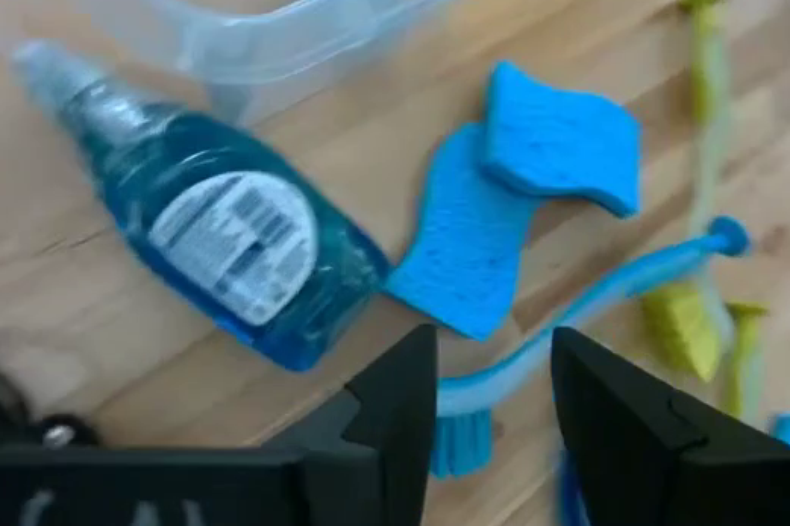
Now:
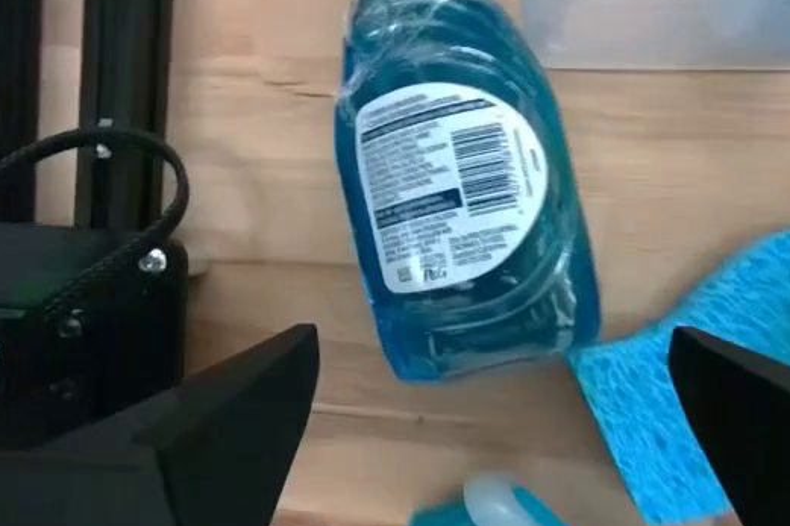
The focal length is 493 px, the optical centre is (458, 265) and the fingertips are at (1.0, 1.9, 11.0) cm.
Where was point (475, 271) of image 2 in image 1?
[301, 279]
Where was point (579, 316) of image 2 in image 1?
[372, 261]
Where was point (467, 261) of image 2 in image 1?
[293, 276]
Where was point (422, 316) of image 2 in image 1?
[288, 323]
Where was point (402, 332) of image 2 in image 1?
[284, 342]
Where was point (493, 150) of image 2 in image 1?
[263, 203]
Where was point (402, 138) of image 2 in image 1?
[198, 231]
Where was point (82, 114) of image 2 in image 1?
out of view
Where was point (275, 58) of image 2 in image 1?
[28, 234]
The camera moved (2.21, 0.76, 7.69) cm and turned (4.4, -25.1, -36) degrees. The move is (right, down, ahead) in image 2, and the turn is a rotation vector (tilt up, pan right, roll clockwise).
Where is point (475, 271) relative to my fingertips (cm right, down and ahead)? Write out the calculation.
Same point in image 1: (301, 279)
Lens distortion: small
Corrected for the turn = (301, 279) rotated by (-4.4, 25.1, 36) degrees = (518, 288)
Shift in x = 518 - 475 = 43 px
Pixels from centre = 518 - 458 = 60 px
Depth = (focal length * move right - pixels from centre * move ahead) / shift = (493 * 2.21 - 60 * 7.69) / 43 = (1089.53 - 461.4) / 43 = 628.13 / 43 = 14.6 cm
Right of the camera = (x - centre x) * depth / focal length = (475 - 458) * 14.6 / 493 = 0.5 cm
Down from the camera = (y - centre y) * depth / focal length = (271 - 265) * 14.6 / 493 = 0.2 cm
Offset = (right, down, depth) - fingertips = (0.5, 0.2, 14.6) - (1.0, 1.9, 11.0) = (-0.5, -1.7, 3.6) cm
Between the fingers? no
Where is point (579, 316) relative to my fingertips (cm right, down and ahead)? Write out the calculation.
Same point in image 1: (372, 261)
Lens distortion: small
Corrected for the turn = (372, 261) rotated by (-4.4, 25.1, 36) degrees = (585, 314)
Shift in x = 585 - 579 = 6 px, too small to triangulate
Depth by eye ~ 15.0 cm
Right of the camera = (x - centre x) * depth / focal length = (579 - 458) * 15.0 / 493 = 3.7 cm
Down from the camera = (y - centre y) * depth / focal length = (316 - 265) * 15.0 / 493 = 1.6 cm
Offset = (right, down, depth) - fingertips = (3.7, 1.6, 15.0) - (1.0, 1.9, 11.0) = (2.7, -0.3, 4.0) cm
Between the fingers? no
